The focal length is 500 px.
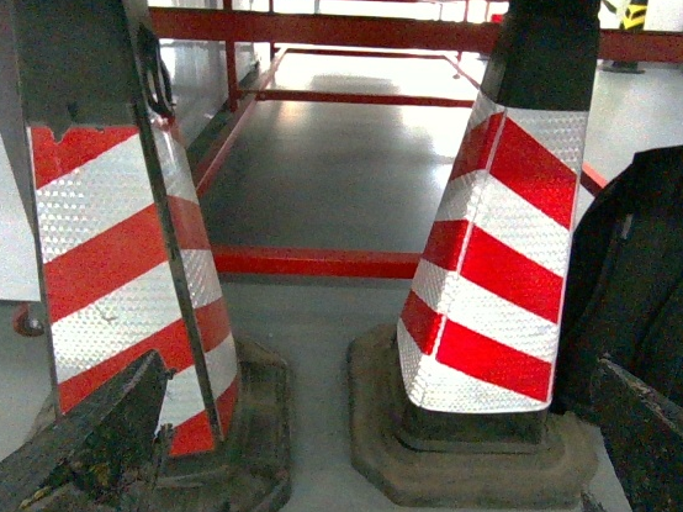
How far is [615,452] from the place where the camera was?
9.3cm

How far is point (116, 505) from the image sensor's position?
0.079m

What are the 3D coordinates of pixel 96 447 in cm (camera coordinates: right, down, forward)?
(-3.7, 2.9, 7.4)

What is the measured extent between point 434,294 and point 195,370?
31.3cm

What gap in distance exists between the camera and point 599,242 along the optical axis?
733mm

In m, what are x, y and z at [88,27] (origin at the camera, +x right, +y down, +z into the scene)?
(-0.215, -0.194, 0.418)

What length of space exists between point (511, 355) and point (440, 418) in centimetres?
14.1

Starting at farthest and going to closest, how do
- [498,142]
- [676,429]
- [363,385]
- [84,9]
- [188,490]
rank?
[363,385] > [188,490] > [498,142] > [84,9] > [676,429]

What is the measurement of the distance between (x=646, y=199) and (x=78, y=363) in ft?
2.483

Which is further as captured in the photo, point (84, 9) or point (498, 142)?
point (498, 142)

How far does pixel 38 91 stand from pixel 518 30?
0.463 metres

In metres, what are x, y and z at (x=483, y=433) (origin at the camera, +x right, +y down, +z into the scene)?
(0.207, 0.259, 0.713)

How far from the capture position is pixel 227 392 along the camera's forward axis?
0.651 m

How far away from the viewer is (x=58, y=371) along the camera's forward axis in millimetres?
528

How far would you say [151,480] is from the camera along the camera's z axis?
0.092 meters

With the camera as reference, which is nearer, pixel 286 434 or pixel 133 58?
pixel 133 58

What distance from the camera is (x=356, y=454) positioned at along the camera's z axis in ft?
2.343

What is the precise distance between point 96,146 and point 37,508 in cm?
45.0

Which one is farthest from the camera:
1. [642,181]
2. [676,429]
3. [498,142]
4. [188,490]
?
[642,181]

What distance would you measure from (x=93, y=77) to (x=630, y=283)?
711 millimetres

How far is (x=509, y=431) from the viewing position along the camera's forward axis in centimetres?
71.8

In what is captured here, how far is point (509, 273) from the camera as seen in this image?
60.3 cm

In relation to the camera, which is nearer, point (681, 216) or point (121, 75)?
point (121, 75)
